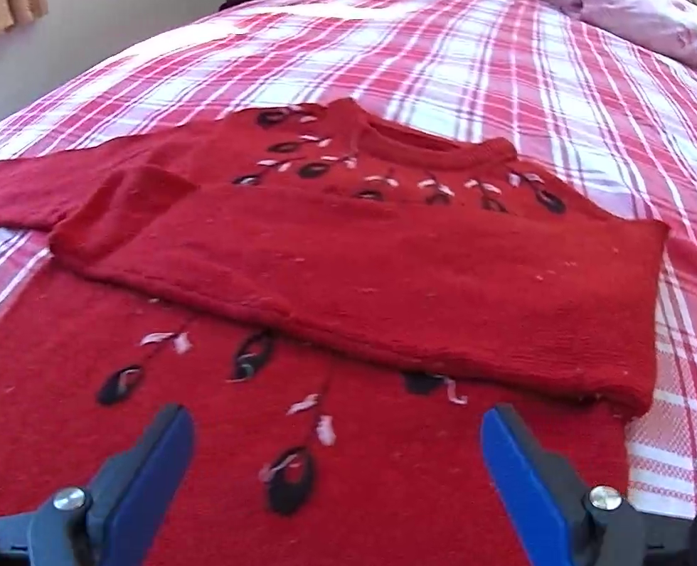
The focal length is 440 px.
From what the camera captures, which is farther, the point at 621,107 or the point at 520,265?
the point at 621,107

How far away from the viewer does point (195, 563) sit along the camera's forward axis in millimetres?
133

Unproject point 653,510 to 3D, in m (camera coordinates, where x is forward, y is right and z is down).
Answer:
(0.135, 0.134, 0.097)

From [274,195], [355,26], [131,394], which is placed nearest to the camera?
[131,394]

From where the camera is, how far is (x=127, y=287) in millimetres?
236

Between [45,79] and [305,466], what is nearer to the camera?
[305,466]

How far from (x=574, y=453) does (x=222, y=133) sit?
0.357m

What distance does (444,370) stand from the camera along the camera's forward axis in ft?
0.624

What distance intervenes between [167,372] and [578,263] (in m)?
0.227

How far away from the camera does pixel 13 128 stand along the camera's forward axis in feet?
1.551

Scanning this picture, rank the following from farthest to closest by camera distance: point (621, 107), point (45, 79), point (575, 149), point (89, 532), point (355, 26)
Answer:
1. point (45, 79)
2. point (355, 26)
3. point (621, 107)
4. point (575, 149)
5. point (89, 532)

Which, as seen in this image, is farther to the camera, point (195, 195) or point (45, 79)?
point (45, 79)

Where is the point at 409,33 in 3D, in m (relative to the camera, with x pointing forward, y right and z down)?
(0.660, 0.108, -0.432)

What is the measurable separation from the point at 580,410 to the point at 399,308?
100 mm

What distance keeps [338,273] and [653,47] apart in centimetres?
116.9

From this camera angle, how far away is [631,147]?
0.386 meters

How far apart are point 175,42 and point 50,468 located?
2.536 ft

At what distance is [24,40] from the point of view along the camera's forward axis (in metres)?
0.995

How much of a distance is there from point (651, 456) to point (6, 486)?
307 mm

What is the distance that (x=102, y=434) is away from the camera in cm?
17.0

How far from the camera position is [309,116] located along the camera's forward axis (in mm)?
367

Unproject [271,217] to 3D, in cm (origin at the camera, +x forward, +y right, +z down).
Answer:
(26.7, -4.8, -4.1)

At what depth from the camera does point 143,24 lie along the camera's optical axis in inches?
57.18
